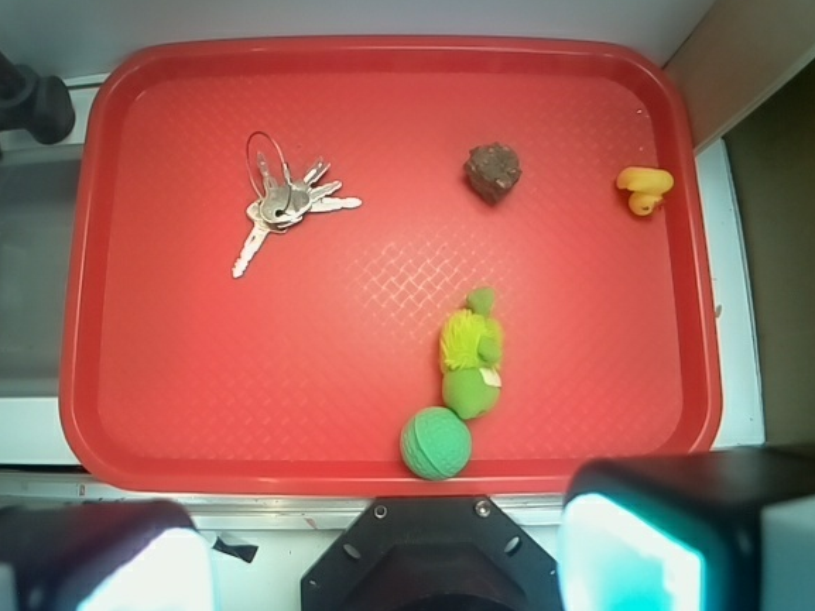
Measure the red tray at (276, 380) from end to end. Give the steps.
True size ≈ 39.8 cm
Endpoints: (72, 265), (706, 265)
Size in the image = 706 - 72 = 634 px
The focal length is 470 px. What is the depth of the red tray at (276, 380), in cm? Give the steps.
Depth = focal length · true size / size in the image = 470 · 39.8 / 634 = 29.5 cm
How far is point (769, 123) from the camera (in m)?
0.274
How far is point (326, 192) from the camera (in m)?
0.301
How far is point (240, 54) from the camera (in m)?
0.303
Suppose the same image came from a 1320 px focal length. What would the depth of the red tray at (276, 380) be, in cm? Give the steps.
Depth = focal length · true size / size in the image = 1320 · 39.8 / 634 = 82.9 cm
